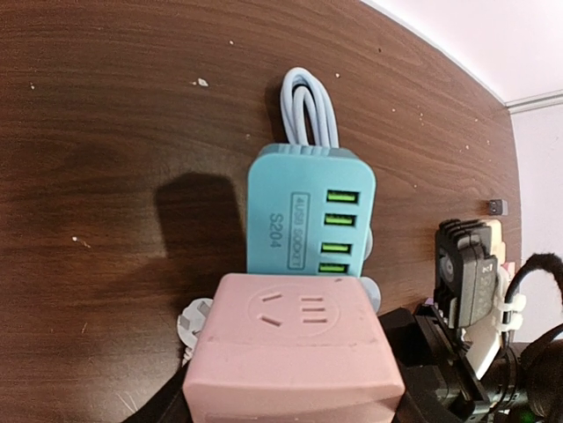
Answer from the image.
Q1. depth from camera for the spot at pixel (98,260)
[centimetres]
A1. 16.2

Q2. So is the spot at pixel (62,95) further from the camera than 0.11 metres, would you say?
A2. Yes.

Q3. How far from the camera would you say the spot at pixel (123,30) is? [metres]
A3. 0.166

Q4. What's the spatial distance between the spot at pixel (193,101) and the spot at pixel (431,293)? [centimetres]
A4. 34.3

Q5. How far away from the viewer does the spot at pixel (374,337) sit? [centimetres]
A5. 8.3

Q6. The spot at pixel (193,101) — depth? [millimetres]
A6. 197

